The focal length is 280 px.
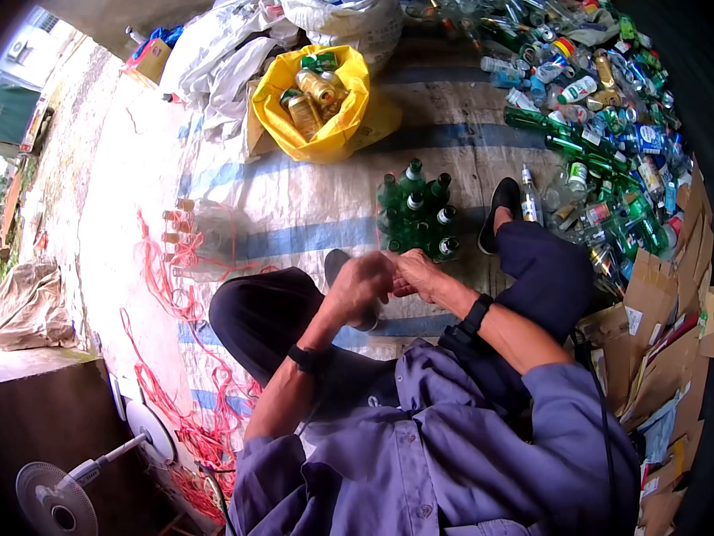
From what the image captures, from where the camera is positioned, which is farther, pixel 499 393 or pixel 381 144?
pixel 381 144

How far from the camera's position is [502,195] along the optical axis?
28.78 inches

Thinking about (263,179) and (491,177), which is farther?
(263,179)

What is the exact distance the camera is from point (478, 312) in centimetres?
37.4

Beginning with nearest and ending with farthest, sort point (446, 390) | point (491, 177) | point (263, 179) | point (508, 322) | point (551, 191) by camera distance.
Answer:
point (508, 322)
point (446, 390)
point (551, 191)
point (491, 177)
point (263, 179)

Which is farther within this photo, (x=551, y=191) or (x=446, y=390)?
(x=551, y=191)

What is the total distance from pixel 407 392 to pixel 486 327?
156mm

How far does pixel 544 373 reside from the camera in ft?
0.864

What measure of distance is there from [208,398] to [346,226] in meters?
0.889

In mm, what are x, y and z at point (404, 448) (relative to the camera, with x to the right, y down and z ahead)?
(50, 192, 244)

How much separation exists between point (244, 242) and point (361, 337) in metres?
0.501

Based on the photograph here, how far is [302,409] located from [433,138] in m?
0.839

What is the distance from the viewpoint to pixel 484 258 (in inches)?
30.82

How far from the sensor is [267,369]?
39.6 centimetres

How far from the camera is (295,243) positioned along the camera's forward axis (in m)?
0.867

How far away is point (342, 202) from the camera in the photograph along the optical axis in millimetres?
846

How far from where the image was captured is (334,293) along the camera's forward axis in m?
0.401

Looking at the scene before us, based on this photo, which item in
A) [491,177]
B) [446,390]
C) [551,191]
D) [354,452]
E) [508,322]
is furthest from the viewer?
[491,177]

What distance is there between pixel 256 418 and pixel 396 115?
872mm

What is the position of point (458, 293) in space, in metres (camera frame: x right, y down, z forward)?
(0.153, 0.039, 0.393)

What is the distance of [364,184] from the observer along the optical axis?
2.738 ft

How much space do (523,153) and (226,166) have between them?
108.5 centimetres

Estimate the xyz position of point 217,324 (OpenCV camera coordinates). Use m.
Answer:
(-0.225, 0.091, 0.398)
